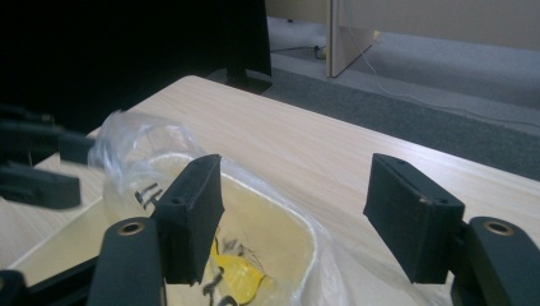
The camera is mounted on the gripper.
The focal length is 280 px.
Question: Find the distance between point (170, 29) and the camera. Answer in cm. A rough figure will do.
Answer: approximately 115 cm

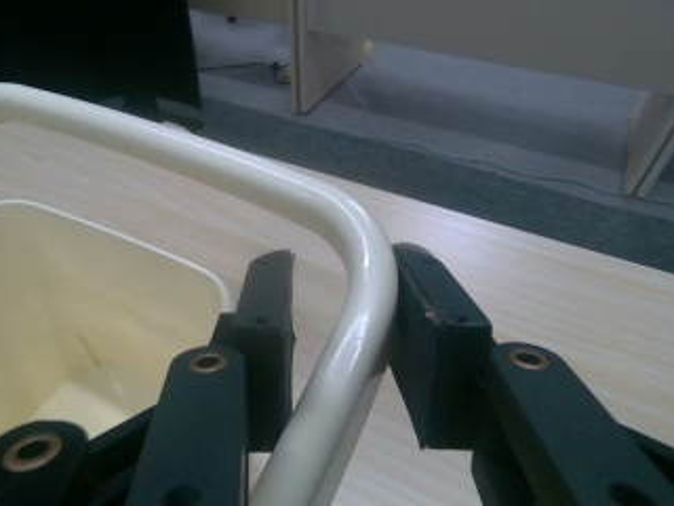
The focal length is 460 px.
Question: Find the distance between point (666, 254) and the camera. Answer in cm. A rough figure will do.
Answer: approximately 133 cm

